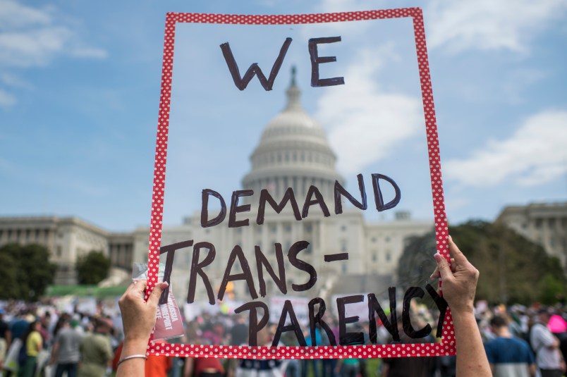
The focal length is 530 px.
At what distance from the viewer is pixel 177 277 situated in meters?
3.00

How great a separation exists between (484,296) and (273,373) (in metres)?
37.7

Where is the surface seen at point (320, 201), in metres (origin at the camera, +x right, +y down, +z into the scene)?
(0.17, 0.06, 2.48)

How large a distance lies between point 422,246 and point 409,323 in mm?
1133

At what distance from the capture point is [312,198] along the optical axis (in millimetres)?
2537

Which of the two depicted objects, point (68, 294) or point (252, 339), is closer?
point (252, 339)

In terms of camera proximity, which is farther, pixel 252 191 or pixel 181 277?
pixel 181 277

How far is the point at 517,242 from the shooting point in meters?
49.6

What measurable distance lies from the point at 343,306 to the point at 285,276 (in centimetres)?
28

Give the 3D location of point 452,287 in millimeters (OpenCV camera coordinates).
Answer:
(645, 380, 2025)

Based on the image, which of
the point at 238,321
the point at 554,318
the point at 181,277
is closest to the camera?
the point at 181,277

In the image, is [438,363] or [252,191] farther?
[438,363]

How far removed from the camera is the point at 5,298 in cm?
6281

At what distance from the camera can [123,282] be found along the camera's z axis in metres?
69.0

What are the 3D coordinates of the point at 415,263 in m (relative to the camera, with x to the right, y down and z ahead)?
(0.75, 0.43, 3.01)

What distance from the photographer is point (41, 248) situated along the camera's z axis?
7631 centimetres

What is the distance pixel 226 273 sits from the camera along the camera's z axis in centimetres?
239

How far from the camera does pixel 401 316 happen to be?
95.3 inches

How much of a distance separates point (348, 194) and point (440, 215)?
0.45 m

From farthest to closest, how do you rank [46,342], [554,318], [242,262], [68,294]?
[68,294], [46,342], [554,318], [242,262]

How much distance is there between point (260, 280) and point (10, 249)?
8018 centimetres

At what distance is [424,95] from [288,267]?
3.38ft

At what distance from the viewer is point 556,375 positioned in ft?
26.1
